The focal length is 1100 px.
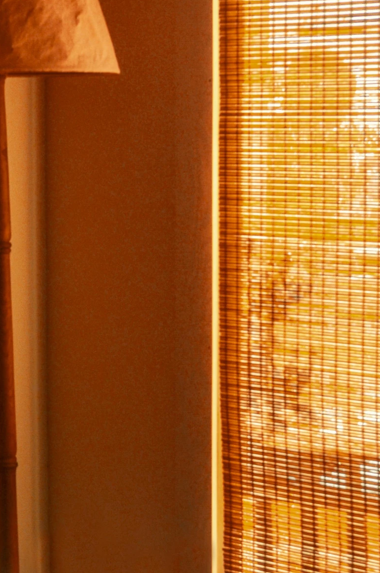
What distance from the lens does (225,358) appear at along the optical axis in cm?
249

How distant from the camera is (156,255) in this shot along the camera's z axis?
2.59 meters

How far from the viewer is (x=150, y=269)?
2598mm

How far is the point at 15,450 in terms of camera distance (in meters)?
2.38

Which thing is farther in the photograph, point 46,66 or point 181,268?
point 181,268

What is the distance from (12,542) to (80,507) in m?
0.44

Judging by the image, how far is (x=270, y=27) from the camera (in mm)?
2371

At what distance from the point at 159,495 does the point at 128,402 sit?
233 mm

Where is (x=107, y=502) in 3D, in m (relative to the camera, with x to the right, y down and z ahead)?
(-0.20, 0.53, 2.73)

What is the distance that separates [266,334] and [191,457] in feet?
1.14

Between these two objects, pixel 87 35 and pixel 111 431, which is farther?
pixel 111 431

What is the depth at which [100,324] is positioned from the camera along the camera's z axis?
2.71 metres

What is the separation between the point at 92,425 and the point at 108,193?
58 centimetres

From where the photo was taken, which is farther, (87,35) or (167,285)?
(167,285)

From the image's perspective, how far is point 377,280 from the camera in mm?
2257

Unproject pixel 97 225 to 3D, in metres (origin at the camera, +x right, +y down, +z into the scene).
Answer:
(-0.23, -0.15, 2.70)

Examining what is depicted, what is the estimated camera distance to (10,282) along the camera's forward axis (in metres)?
2.56

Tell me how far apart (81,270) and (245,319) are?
50 cm

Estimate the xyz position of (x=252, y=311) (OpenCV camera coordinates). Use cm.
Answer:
(14, 6, 244)

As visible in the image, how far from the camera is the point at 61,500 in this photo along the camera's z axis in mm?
2830

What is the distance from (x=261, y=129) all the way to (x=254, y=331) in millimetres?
440
